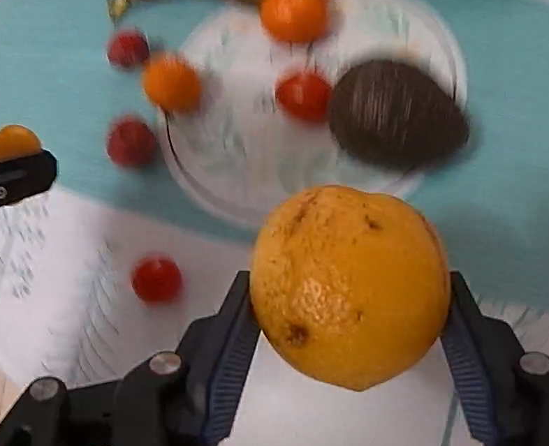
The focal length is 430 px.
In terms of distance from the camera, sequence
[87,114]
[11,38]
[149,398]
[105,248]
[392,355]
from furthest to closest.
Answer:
[11,38], [87,114], [105,248], [392,355], [149,398]

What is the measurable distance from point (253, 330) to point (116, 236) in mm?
179

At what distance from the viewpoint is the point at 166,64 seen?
252 millimetres

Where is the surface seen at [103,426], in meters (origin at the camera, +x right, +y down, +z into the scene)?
(-0.036, 0.041, 0.075)

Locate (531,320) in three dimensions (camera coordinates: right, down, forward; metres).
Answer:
(0.126, 0.053, 0.183)

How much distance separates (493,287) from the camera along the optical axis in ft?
0.637

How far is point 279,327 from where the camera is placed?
10.0cm

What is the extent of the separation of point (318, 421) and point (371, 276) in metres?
0.137

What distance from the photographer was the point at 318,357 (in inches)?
3.79

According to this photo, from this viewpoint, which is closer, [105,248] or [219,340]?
[219,340]

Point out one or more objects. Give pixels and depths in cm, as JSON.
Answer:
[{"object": "small red fruit", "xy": [156, 278], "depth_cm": 22.1}]

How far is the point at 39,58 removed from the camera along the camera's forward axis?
1.162 feet

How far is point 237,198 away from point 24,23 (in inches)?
14.66

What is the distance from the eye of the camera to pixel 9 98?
347mm

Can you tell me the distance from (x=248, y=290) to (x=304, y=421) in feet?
0.396

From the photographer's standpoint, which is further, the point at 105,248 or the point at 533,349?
the point at 105,248

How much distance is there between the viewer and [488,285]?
195mm

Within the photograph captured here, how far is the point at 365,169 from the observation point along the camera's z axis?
0.763 feet
